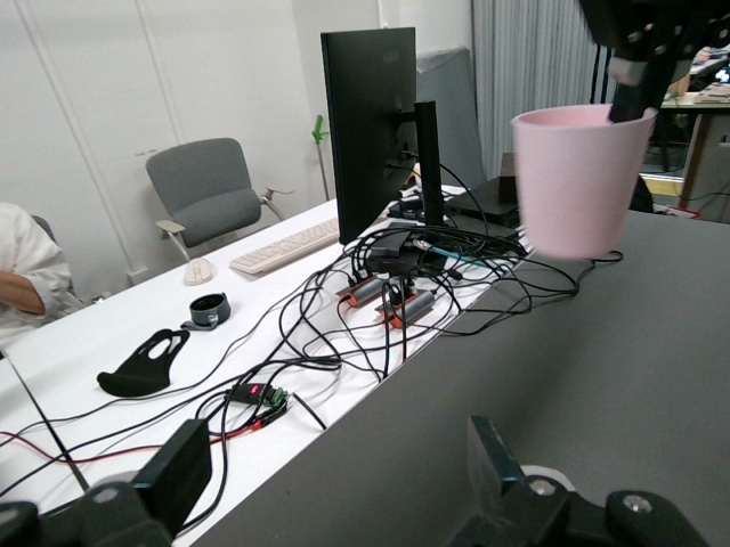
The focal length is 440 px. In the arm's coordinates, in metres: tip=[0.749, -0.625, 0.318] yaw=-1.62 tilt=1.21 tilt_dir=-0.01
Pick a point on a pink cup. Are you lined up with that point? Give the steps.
Pink cup: pixel (584, 199)
Spot straight below the gripper: below the image
Error right in the image ≈ 0.209 m
Error up in the image ≈ 0.270 m
Image right, in the arm's axes = (cos(yaw), sin(yaw)) = (cos(-1.62), sin(-1.62)) = (-0.049, -0.999)
Image up, in the arm's axes = (-sin(yaw), cos(yaw)) = (0.999, -0.049)
Move = error right × image right + error up × image up = 0.209 × (-0.049, -0.999) + 0.270 × (0.999, -0.049) = (0.259, -0.222) m
New position = tip + move = (0.749, -0.625) + (0.259, -0.222) = (1.008, -0.847) m
Distance to move = √(0.259² + (-0.222)²) = 0.341 m
Lined up (within 0.02 m)? 0.341 ≥ 0.02, so no
